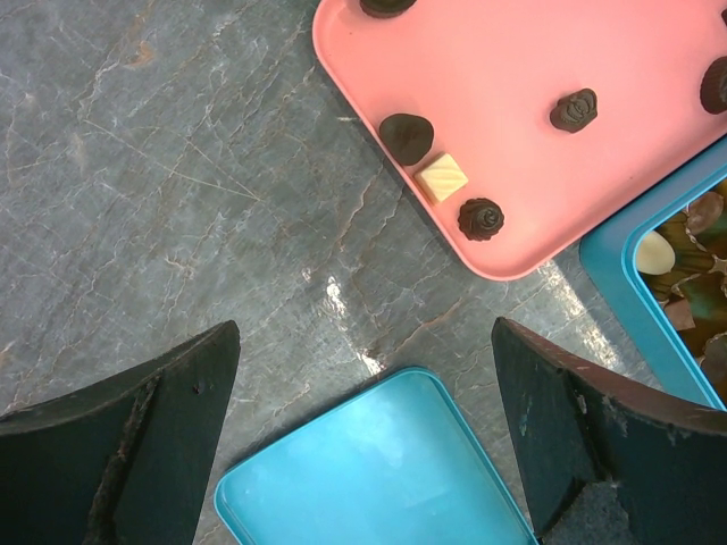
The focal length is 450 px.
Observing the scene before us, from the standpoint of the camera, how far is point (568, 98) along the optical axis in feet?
0.916

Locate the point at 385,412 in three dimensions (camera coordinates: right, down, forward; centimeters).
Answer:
(1.1, 9.9, 31.7)

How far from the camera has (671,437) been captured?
6.1 centimetres

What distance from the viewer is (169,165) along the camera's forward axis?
29.8 centimetres

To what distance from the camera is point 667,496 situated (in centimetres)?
6.3

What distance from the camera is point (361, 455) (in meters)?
0.320

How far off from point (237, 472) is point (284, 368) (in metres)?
0.085

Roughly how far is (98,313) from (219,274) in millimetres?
92

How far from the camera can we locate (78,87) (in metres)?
0.292

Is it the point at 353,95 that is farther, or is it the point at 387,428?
the point at 387,428

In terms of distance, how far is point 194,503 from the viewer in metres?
0.111

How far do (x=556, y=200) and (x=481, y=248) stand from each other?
2.35 inches

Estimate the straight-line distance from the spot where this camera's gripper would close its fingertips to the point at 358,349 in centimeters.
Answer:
16.8

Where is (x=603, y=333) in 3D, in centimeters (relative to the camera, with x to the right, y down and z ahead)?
(16.6, 4.2, 31.4)

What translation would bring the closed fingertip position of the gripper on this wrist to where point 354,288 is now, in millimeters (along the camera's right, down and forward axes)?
(-9, -8, 160)

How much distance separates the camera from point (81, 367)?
315 mm

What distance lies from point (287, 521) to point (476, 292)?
0.217m

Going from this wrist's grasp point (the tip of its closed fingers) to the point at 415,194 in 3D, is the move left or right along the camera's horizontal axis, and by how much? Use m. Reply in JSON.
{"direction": "right", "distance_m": 0.031}

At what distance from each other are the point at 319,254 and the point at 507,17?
0.650 feet

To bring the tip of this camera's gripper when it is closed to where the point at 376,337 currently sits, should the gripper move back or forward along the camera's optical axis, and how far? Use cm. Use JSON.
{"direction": "forward", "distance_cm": 16.4}

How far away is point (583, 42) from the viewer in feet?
0.947

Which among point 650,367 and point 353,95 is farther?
point 650,367

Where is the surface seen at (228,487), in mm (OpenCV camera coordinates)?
(-103, 156, 322)

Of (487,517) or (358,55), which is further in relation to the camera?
(487,517)

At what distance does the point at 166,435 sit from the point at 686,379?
301 mm
